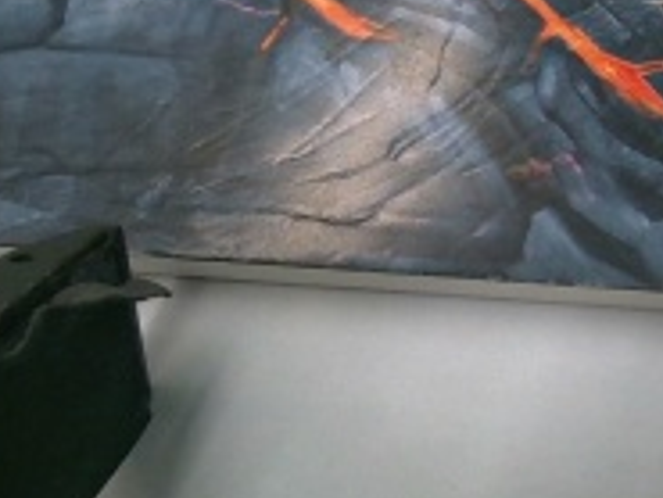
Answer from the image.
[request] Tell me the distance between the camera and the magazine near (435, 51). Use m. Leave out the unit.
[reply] 0.103
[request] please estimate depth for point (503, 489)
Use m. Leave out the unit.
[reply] 0.089
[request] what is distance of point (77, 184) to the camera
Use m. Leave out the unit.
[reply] 0.094
